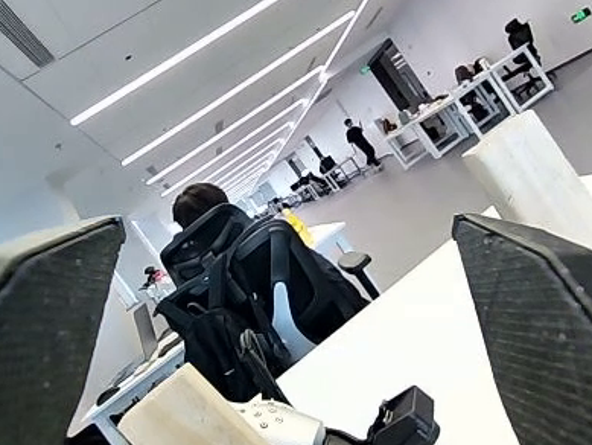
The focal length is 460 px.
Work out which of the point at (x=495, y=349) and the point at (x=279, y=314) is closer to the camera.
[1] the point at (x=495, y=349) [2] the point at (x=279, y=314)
[1]
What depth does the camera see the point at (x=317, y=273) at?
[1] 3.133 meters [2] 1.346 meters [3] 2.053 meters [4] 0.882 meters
[2]
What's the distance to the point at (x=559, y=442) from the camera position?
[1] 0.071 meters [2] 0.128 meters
[1]
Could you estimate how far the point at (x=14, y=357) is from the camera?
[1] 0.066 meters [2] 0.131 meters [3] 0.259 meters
[1]
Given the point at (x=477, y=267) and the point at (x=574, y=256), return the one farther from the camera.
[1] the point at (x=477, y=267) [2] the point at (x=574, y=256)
[1]
